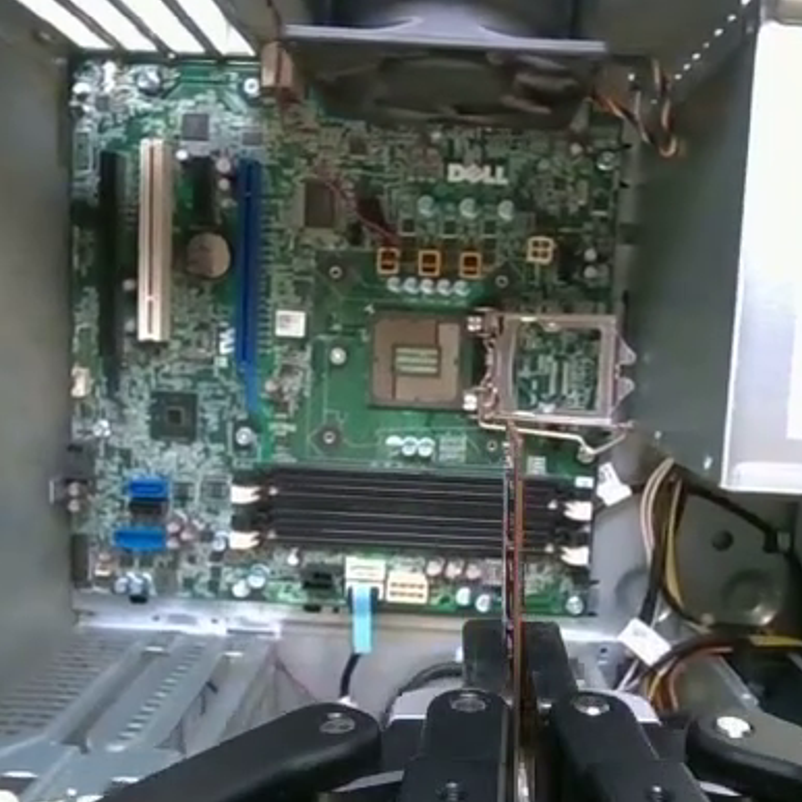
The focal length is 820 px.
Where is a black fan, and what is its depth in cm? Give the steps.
Position in the image: (421, 36)
Endpoints: (287, 27), (605, 47)
Span in pixels = sqrt((605 - 287)**2 + (47 - 27)**2) = 319 px
True span ~ 8.6 cm
Depth = focal length * true span / span in pixels = 820 * 8.6 / 319 = 22.1 cm
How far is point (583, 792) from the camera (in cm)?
9.8
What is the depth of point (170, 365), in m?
0.373
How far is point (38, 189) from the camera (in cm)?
34.1
